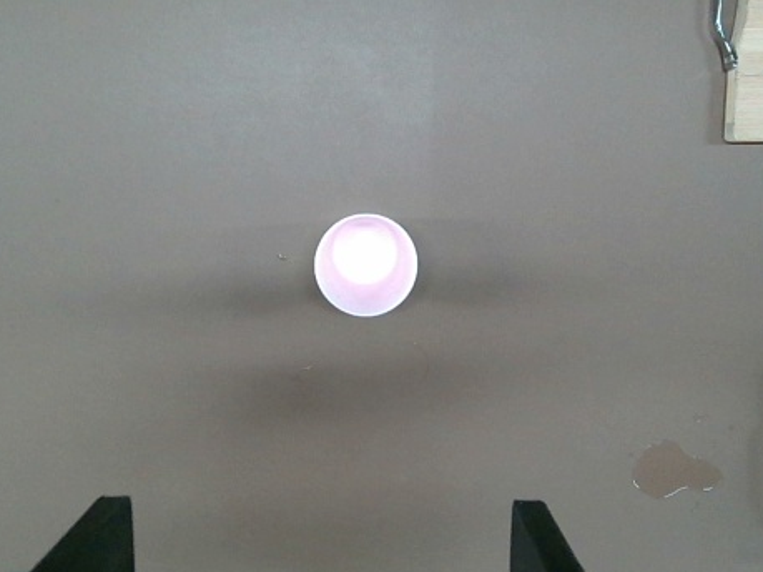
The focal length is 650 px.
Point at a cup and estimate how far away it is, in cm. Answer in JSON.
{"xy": [366, 265], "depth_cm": 54.9}
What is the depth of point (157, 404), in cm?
57.3
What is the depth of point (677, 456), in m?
0.597
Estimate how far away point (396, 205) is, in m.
0.550
